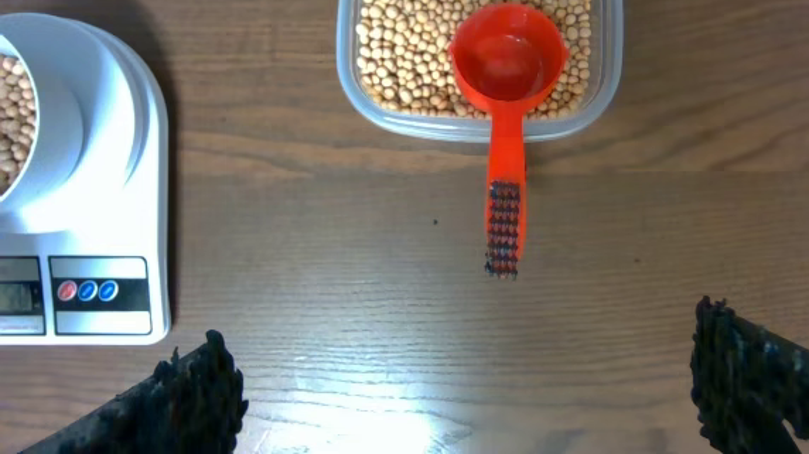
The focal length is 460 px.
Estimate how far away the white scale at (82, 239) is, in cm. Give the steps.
Physical size ~ 21.4 cm
Edges: (84, 24), (84, 342)
Apparent size = 342 - 24 = 318 px
Distance = focal length * physical size / apparent size = 460 * 21.4 / 318 = 31.0 cm
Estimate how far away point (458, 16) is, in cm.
27.6
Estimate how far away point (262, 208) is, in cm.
32.8
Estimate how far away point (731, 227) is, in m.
0.32
